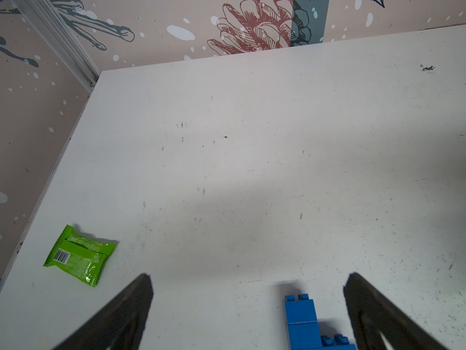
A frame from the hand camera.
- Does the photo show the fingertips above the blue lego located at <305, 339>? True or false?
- True.
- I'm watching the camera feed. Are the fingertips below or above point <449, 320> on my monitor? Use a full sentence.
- The fingertips appear above point <449, 320> in the picture.
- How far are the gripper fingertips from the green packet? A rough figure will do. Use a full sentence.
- Measured at the fingertips, my distance to the green packet is 298 millimetres.
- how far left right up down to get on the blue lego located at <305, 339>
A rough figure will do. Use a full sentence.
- The gripper is lined up with the blue lego located at <305, 339> once it moves 59 millimetres to the right and 145 millimetres down.
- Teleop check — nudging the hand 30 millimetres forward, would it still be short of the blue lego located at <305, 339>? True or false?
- true
